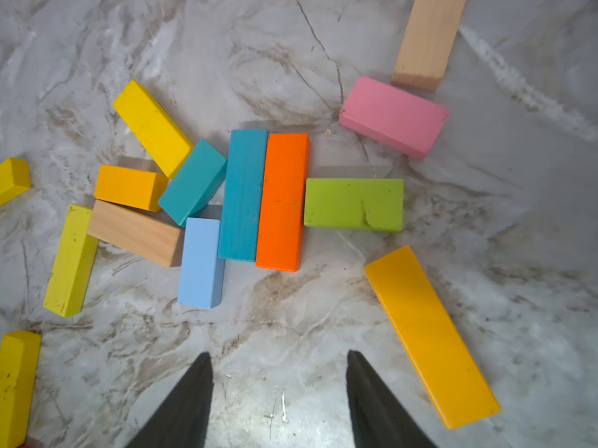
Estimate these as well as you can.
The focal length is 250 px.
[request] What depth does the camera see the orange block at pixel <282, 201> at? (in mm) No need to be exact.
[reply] Close to 171 millimetres.
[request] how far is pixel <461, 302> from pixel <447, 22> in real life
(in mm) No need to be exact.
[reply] Estimated: 160 millimetres.
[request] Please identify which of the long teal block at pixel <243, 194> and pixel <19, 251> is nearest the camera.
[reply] The long teal block at pixel <243, 194> is nearer the lens.
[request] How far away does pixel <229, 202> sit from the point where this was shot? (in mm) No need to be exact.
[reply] Maybe 179 millimetres.
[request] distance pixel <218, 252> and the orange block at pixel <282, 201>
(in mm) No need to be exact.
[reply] I get 58 millimetres.
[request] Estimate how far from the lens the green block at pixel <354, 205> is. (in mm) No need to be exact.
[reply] Roughly 162 millimetres.
